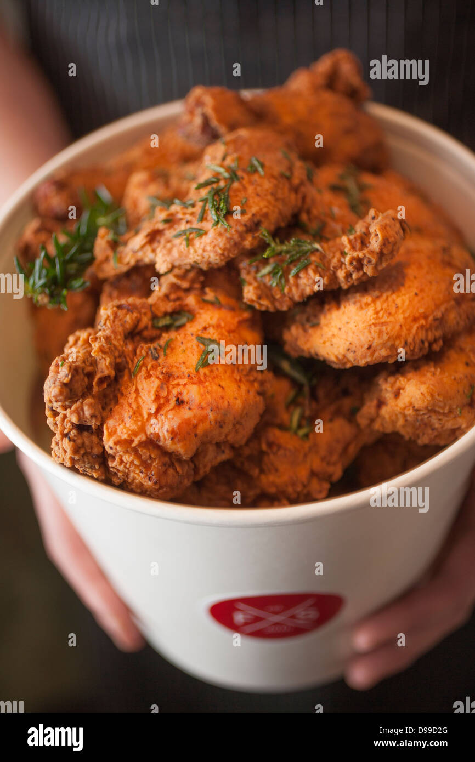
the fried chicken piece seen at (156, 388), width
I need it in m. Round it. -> Somewhere near 0.08 m.
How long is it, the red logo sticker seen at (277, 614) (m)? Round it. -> Around 0.06 m long.
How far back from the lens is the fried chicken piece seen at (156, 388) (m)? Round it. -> I'd say 0.38 m.
